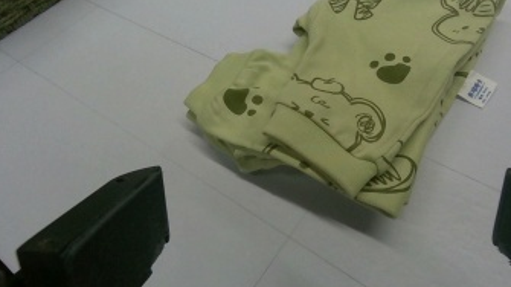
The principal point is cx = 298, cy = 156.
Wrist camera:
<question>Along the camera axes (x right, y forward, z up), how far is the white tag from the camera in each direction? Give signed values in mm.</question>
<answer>(130, 240, 49)</answer>
